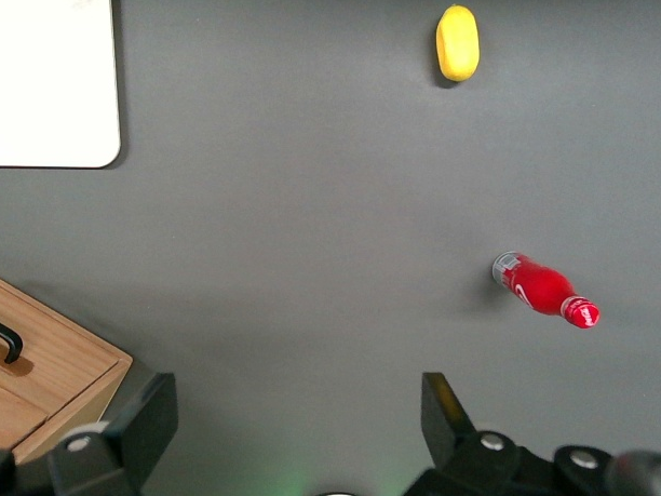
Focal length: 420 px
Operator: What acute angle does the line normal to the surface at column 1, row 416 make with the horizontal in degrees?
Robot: 15
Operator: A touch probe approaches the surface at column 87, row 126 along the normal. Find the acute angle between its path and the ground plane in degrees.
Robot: 90
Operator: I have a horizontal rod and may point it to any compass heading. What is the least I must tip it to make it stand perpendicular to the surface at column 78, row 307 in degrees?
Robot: 90
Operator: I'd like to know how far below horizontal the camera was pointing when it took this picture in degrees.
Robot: 79
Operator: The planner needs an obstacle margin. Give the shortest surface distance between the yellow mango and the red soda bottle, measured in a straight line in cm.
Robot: 23.2
